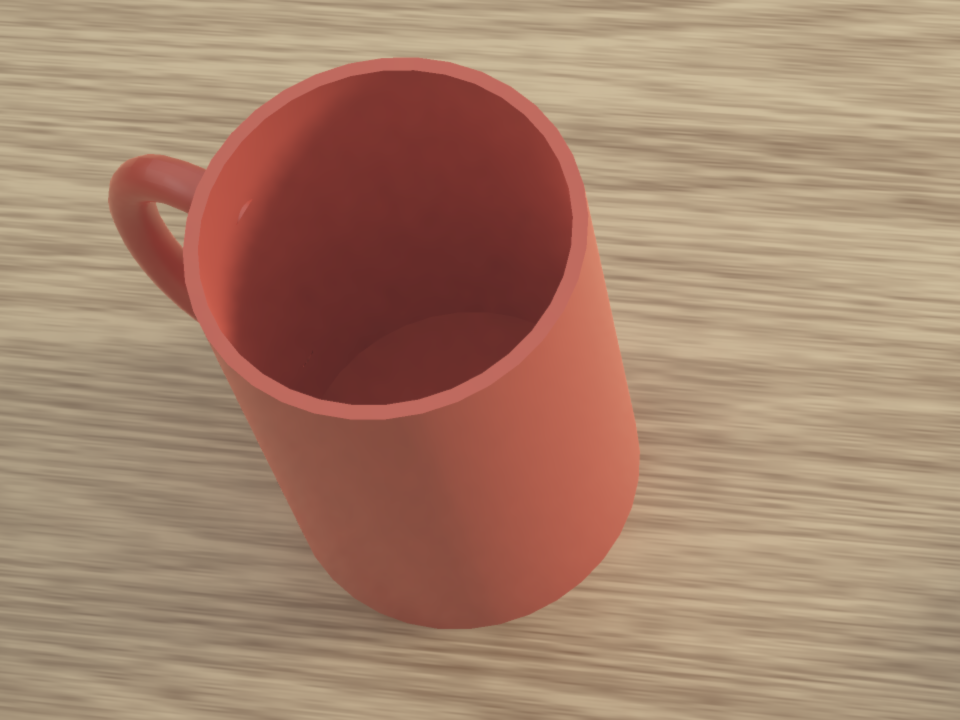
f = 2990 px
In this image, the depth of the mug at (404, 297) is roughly 0.683 metres.
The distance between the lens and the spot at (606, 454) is 0.634 metres.
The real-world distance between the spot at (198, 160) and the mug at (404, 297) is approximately 0.075 metres.
